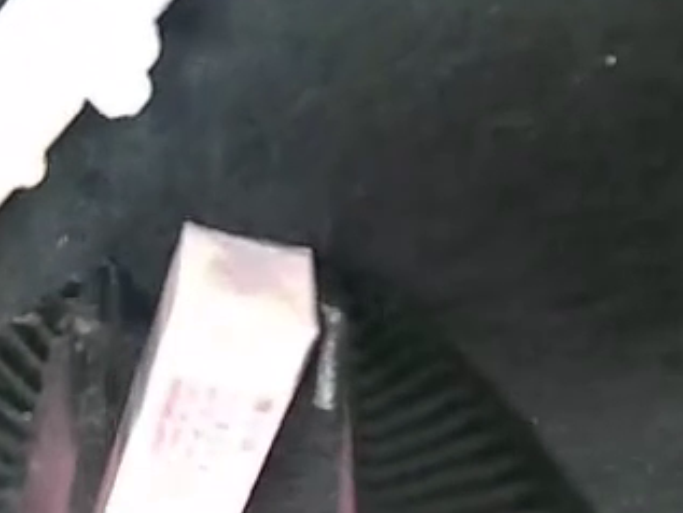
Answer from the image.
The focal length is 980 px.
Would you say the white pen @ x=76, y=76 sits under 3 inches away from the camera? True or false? False
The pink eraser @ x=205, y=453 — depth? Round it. 5 inches
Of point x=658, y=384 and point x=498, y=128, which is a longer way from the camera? Point x=658, y=384
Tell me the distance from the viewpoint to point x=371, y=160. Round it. 4 inches
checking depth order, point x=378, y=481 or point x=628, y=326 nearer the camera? Point x=378, y=481
